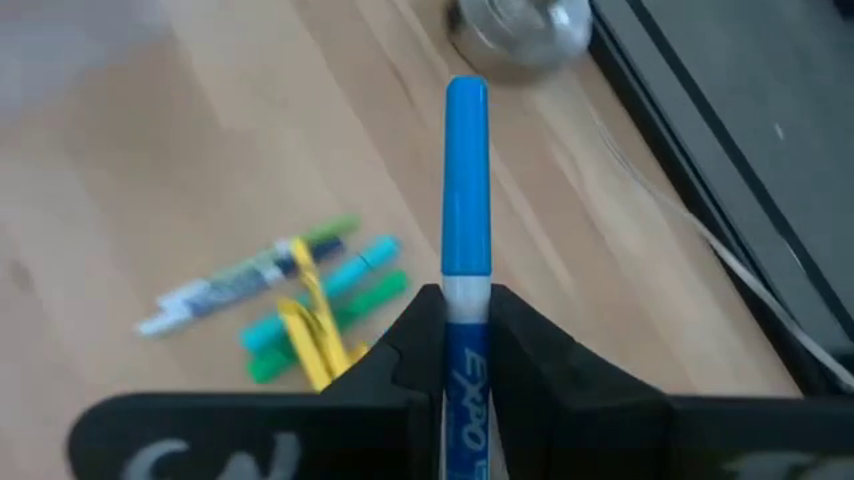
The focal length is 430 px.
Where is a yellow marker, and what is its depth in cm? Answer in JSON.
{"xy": [310, 324], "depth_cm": 27.8}
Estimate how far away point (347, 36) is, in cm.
35.3
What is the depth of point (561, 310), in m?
0.350
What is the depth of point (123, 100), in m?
0.298
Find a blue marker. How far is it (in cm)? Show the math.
Location: (467, 248)
Edges: (443, 278), (490, 278)
Size in pixels = 490 − 443 = 47 px
Real size ≈ 1.1 cm
Distance from the camera = focal length × real size / size in pixels = 430 × 1.1 / 47 = 10.1 cm
